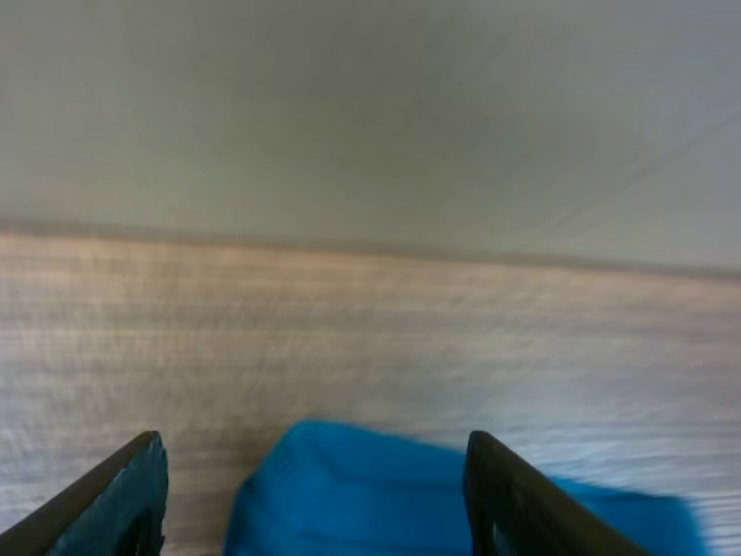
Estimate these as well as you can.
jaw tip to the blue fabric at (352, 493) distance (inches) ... 2.6
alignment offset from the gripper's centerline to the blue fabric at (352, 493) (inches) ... right by 0.4; down by 2.1
